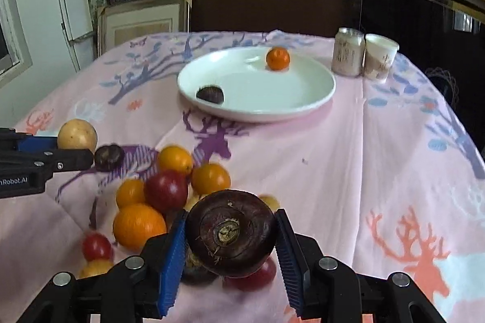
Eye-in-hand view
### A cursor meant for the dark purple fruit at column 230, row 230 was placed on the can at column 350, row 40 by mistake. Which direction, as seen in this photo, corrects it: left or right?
Left

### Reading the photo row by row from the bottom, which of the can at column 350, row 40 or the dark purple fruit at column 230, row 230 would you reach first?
The dark purple fruit

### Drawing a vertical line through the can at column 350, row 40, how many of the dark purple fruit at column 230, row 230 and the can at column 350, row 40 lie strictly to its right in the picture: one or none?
None

